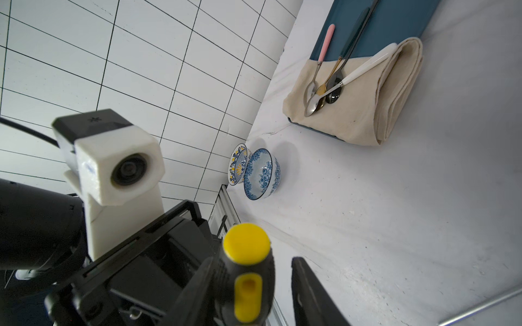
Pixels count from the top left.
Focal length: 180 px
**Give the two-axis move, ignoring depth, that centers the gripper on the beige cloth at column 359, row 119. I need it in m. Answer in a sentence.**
Relative to where the gripper currently aims, the beige cloth lies 0.159m to the right and 0.019m up.

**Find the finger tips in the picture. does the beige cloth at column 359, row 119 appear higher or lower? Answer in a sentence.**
The beige cloth at column 359, row 119 is higher in the picture.

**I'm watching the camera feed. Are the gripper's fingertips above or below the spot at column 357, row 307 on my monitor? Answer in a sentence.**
The gripper's fingertips appear above the spot at column 357, row 307 in the image.

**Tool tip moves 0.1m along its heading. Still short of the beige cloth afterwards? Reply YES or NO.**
YES

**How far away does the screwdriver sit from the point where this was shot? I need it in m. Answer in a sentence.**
Measured from the camera, the screwdriver is 0.072m away.

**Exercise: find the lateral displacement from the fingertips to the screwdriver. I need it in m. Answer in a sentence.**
Taken left-right from the claw, the screwdriver is located 0.004m to the left.

